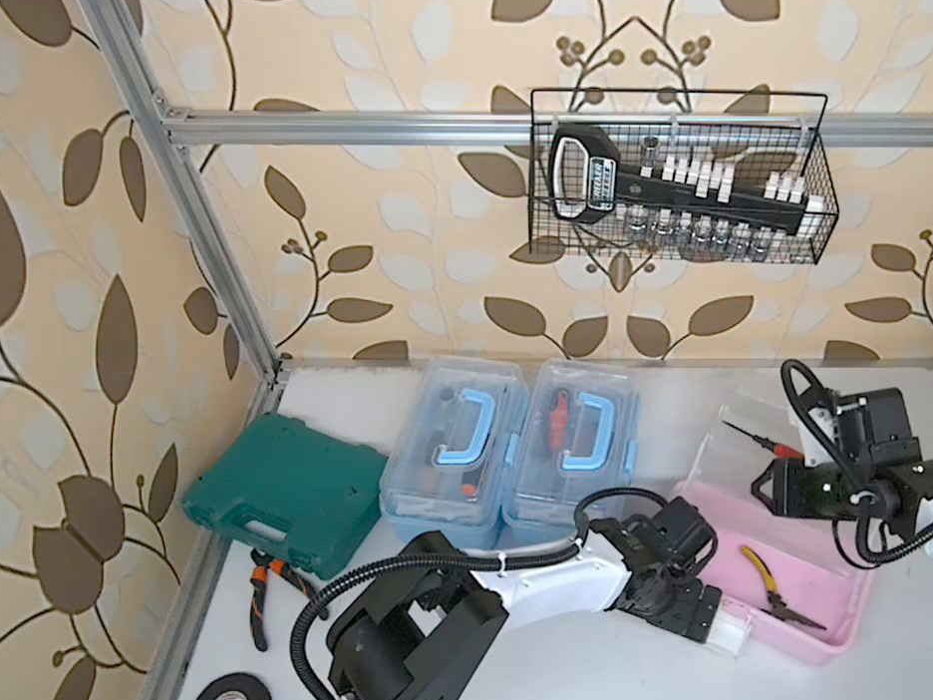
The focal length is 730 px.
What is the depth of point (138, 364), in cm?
91.7
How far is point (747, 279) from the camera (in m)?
1.136
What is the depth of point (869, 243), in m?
1.084
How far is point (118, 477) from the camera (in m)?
0.872
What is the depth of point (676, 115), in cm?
93.0
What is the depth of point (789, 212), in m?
0.835
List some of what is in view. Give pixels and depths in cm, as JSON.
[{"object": "black socket set holder", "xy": [588, 184], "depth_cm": 88.0}, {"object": "orange screwdriver far box", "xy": [557, 419], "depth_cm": 105.5}, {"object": "green tool case", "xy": [310, 496], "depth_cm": 100.4}]
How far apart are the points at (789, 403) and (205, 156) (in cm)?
83.1
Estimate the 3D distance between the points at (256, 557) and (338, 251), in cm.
46.1
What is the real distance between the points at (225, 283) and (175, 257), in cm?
9.1
